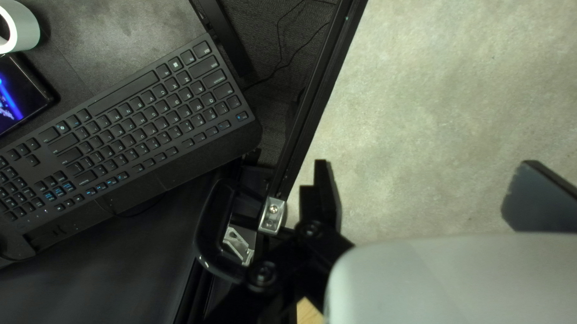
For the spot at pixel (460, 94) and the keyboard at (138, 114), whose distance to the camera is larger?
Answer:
Farther: the keyboard at (138, 114)
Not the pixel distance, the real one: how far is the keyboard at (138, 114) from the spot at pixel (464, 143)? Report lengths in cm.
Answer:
I'd say 40.1 cm.
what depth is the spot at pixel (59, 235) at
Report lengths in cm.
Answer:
It's 55.3 cm away.
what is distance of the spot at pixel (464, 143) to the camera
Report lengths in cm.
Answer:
The camera is 29.7 cm from the spot at pixel (464, 143).
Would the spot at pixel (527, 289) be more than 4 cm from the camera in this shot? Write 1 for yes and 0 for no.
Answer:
1
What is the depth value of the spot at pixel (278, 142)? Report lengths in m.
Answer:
I'd say 1.257 m.
